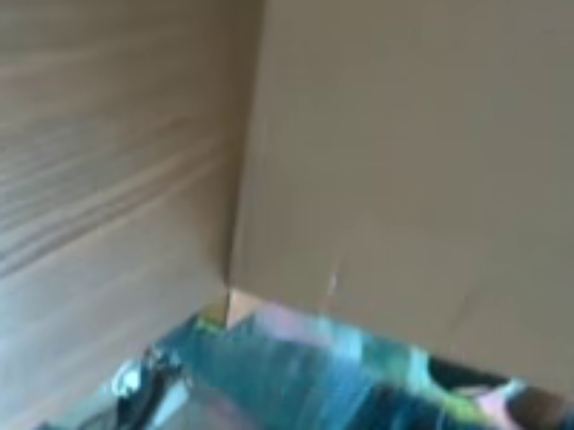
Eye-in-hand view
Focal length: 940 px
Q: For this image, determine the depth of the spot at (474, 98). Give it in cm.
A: 76.0 centimeters
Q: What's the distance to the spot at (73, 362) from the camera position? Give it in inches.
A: 27.3 inches
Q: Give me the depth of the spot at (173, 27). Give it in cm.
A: 69.0 centimeters
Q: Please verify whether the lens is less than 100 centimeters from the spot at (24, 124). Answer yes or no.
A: Yes
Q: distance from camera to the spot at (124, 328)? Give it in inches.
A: 29.7 inches
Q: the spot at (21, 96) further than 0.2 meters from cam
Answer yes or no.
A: Yes
